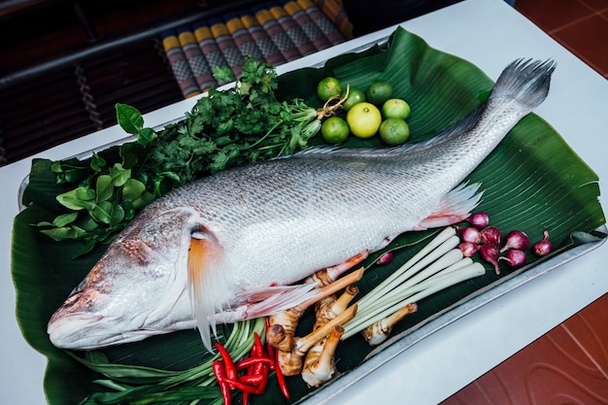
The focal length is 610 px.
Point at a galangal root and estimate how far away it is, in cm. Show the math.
Pixel: (292, 316)
Edges: (278, 363), (364, 252)
Size in the image = sqrt((364 - 278)^2 + (363 - 252)^2) = 140 px
Actual size ≈ 15.5 cm
Depth = focal length * actual size / size in the image = 610 * 15.5 / 140 = 67.5 cm
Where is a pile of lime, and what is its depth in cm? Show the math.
Pixel: (364, 113)
Edges: (317, 94), (406, 122)
Size in the image = sqrt((406 - 317)^2 + (122 - 94)^2) = 93 px
Actual size ≈ 13.1 cm
Depth = focal length * actual size / size in the image = 610 * 13.1 / 93 = 85.9 cm
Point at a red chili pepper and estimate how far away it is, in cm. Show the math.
Pixel: (281, 379)
Edges: (277, 353), (287, 398)
Size in the image = sqrt((287 - 277)^2 + (398 - 353)^2) = 46 px
Actual size ≈ 5.0 cm
Depth = focal length * actual size / size in the image = 610 * 5.0 / 46 = 66.3 cm
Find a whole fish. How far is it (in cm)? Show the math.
Pixel: (281, 227)
Edges: (48, 328), (545, 95)
Size in the image = sqrt((545 - 48)^2 + (328 - 95)^2) = 549 px
Actual size ≈ 64.8 cm
Depth = focal length * actual size / size in the image = 610 * 64.8 / 549 = 72.0 cm
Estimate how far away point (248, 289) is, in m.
0.702
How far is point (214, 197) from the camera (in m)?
0.720
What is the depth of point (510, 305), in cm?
69.8
